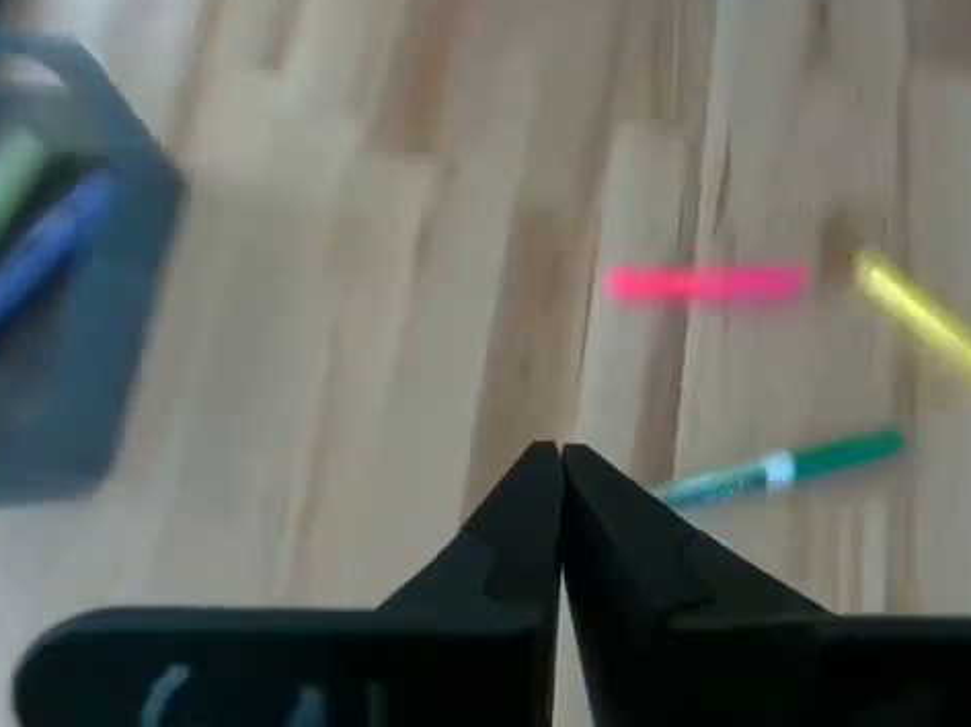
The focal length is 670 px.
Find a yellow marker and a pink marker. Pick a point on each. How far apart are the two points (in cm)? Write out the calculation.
Yellow marker: at (902, 298), depth ≈ 28.6 cm
Pink marker: at (760, 284), depth ≈ 29.9 cm
Difference across the image ≈ 5.8 cm
Depth difference = 29.9 - 28.6 = 1.3 cm
Distance = sqrt(difference across the image^2 + depth difference^2) = sqrt(5.8^2 + 1.3^2) = 5.9 cm
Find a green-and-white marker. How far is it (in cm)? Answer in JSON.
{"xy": [787, 469], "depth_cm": 27.3}
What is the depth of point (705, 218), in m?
0.310
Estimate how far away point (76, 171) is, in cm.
34.7
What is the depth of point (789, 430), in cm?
28.2
